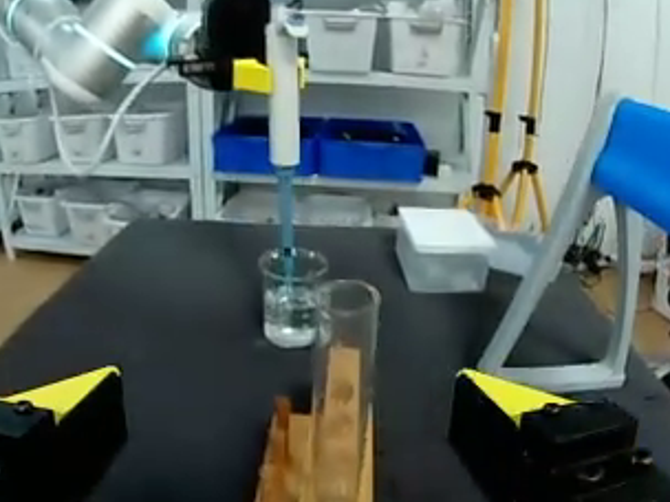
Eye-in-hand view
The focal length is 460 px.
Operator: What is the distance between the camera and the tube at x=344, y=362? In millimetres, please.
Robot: Somewhere near 150 mm.
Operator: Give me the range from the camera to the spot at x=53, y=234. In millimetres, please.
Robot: The camera is 2107 mm from the spot at x=53, y=234.
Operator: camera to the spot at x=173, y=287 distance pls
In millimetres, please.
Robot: 547 mm, roughly.
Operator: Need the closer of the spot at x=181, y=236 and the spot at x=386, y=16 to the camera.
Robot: The spot at x=181, y=236 is closer to the camera.
